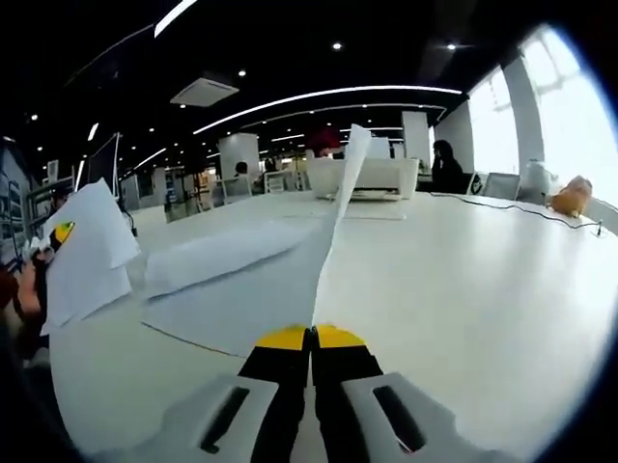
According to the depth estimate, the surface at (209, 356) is 10.9 cm from the camera.
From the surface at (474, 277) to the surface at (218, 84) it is 354.0 cm.
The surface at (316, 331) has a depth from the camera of 10.2 cm.
